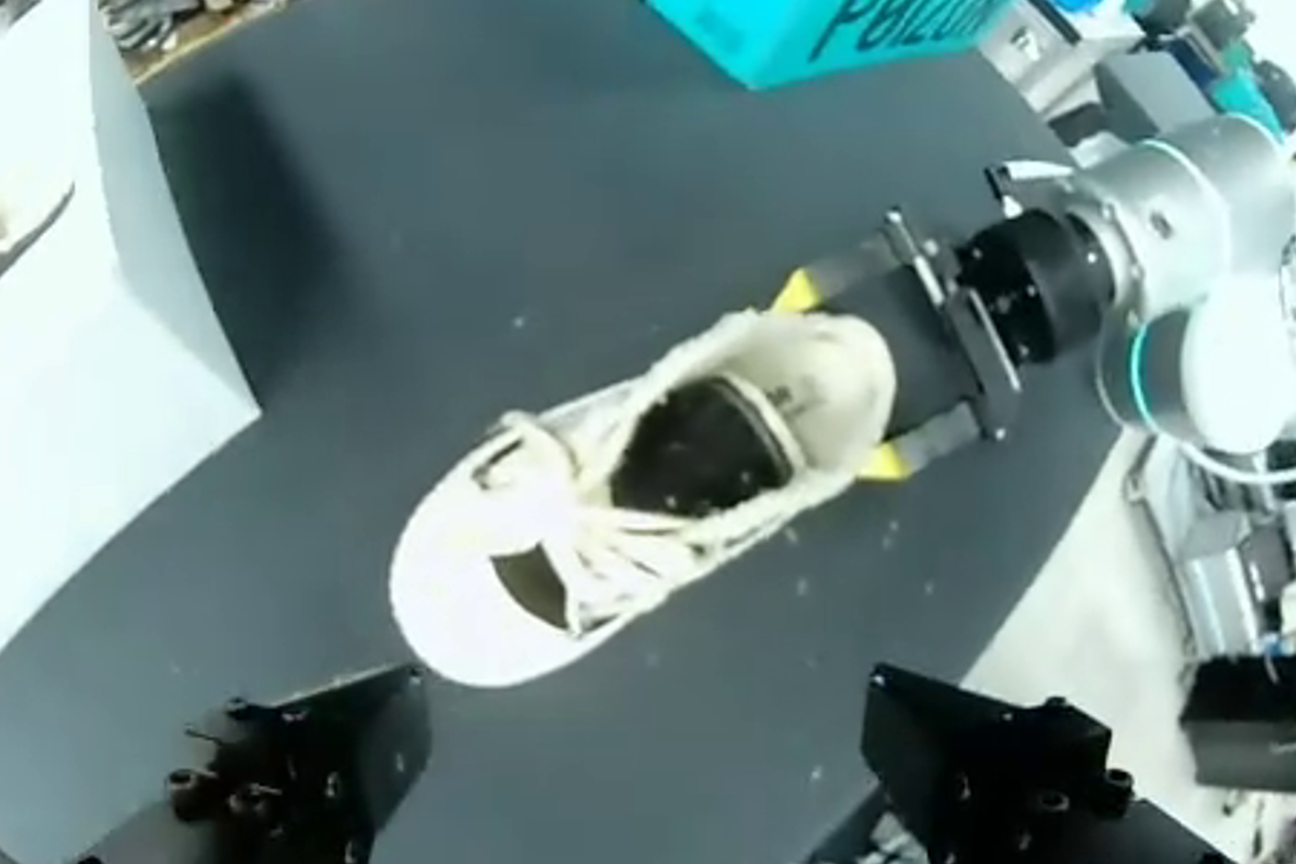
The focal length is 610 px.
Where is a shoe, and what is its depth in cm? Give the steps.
Position in the image: (600, 505)
Opposite edges: (588, 399), (700, 577)
Apparent span = √((700 - 588)² + (577 - 399)²) = 210 px
Real span ≈ 7.5 cm
Depth = focal length · real span / apparent span = 610 · 7.5 / 210 = 21.8 cm
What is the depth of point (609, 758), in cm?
26.6
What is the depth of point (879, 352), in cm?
29.8
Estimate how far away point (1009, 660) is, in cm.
123.2
